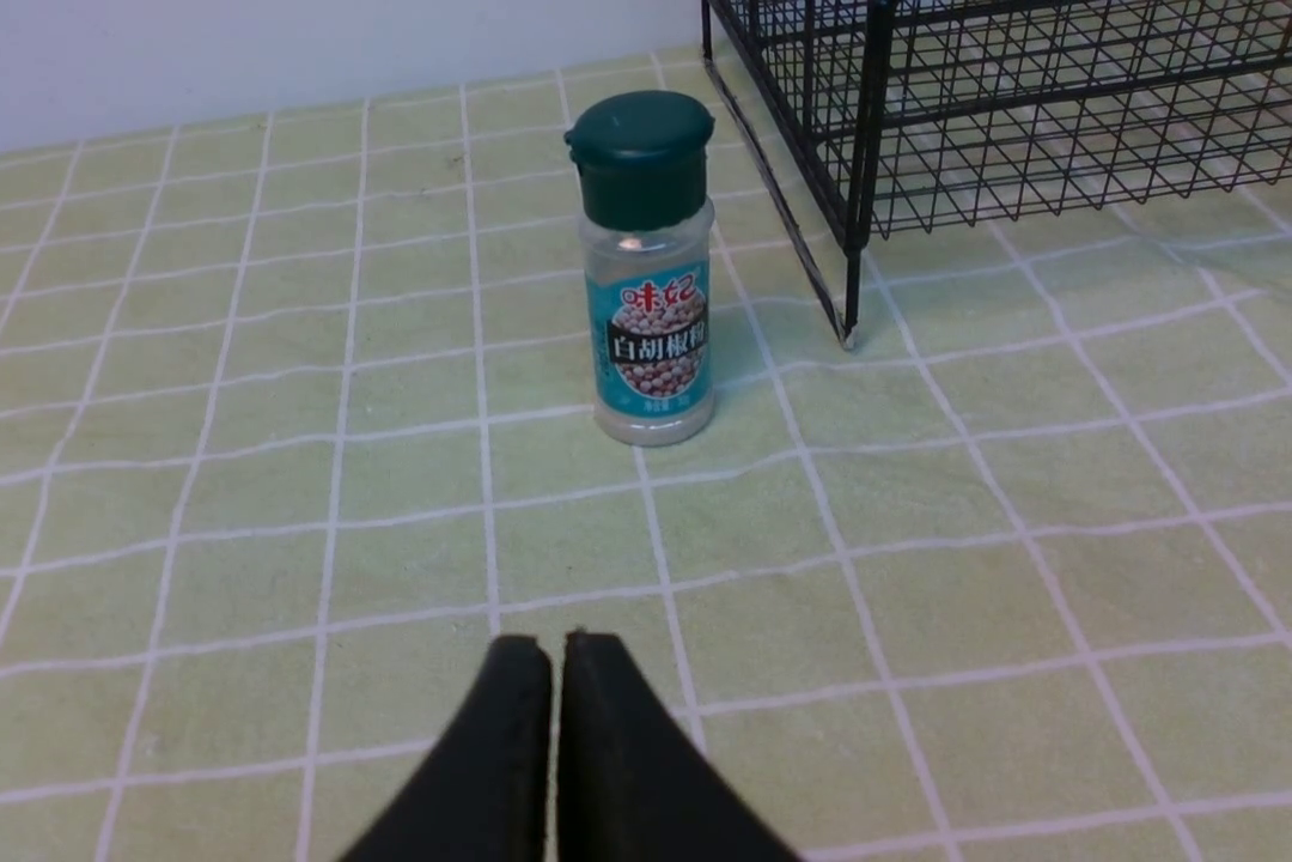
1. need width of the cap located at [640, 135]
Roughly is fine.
about 3 centimetres
